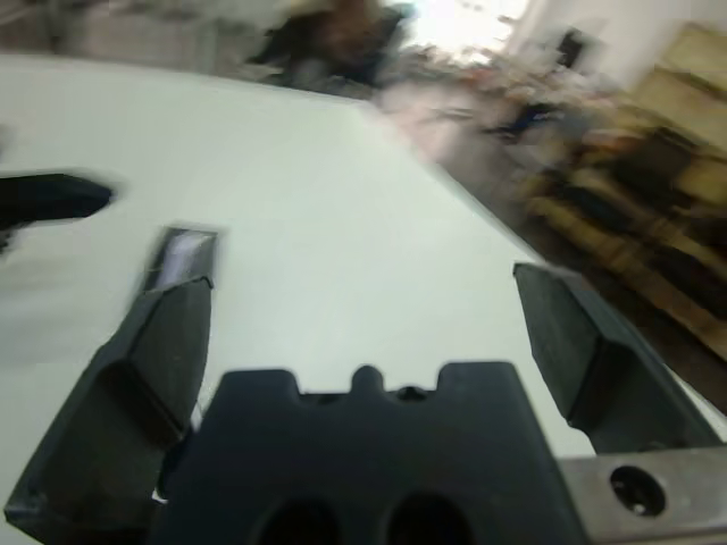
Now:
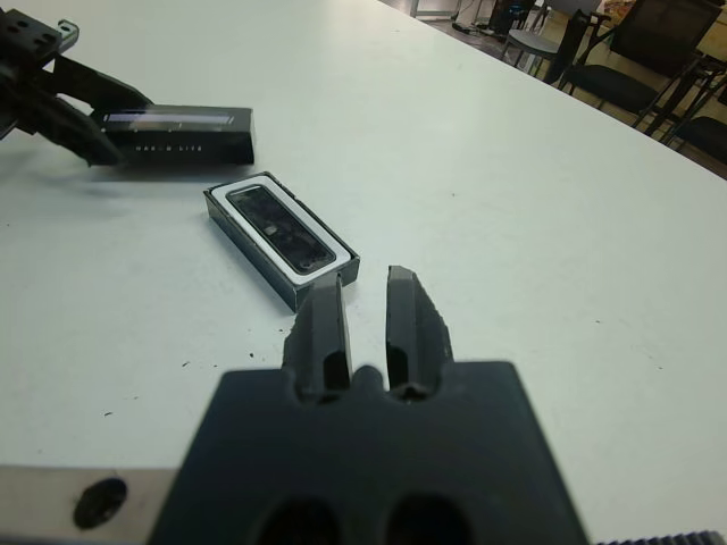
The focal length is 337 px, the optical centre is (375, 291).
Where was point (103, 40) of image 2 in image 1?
[86, 139]
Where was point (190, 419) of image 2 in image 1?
out of view
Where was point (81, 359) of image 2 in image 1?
out of view
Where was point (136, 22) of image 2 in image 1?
[128, 121]
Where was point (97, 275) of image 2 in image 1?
out of view
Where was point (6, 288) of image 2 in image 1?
out of view
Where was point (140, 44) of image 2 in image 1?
[120, 150]
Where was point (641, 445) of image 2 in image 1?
out of view
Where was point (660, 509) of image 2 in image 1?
out of view
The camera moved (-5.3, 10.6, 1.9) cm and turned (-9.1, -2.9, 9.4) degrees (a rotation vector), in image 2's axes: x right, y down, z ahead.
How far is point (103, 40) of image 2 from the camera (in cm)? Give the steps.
Same point in image 1: (86, 139)
Lens distortion: too large to triangulate
Depth ~ 39.9 cm
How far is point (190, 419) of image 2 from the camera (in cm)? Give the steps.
Same point in image 1: out of view, so can't triangulate
Depth ~ 15.5 cm
